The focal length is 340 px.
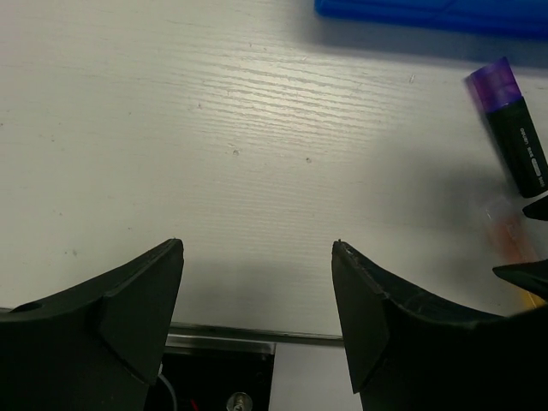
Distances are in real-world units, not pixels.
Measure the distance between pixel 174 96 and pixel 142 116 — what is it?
27 mm

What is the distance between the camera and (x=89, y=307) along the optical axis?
0.074 meters

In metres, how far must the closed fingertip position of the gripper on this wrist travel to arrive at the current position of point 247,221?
0.105

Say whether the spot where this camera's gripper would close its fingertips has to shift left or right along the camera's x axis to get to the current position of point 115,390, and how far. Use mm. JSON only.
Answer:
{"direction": "left", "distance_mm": 34}

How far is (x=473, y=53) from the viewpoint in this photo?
0.251 metres

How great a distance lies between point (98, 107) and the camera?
0.242m

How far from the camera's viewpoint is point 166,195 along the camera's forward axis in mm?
249

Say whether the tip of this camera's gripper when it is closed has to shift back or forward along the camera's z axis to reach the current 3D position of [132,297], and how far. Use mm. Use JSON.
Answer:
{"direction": "back", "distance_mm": 53}

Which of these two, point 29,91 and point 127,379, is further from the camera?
point 29,91

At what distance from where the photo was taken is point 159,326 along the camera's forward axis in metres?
0.119

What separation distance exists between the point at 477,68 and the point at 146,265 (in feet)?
0.900

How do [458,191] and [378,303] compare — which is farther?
[458,191]

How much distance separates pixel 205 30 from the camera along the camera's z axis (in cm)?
24.1

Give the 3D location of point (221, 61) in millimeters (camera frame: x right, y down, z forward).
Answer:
(-34, -107, 243)

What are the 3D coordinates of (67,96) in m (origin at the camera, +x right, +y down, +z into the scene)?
(-0.145, -0.081, 0.240)

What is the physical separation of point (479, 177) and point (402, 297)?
0.226 m

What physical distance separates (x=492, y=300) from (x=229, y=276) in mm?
213

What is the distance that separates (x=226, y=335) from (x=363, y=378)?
0.589 ft

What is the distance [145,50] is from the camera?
0.240 meters

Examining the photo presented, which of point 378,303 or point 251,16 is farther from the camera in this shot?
point 251,16

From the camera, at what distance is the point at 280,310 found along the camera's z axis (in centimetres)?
26.1

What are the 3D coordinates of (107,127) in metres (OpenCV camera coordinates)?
(-0.117, -0.060, 0.243)

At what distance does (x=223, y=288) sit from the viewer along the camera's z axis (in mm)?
257

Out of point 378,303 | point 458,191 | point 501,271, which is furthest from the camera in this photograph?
point 458,191

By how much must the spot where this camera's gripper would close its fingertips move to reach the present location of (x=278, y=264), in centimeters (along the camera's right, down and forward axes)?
(1.4, 2.6, 10.8)

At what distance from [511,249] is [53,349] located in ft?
1.019

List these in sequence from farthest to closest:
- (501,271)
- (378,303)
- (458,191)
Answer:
1. (458,191)
2. (501,271)
3. (378,303)
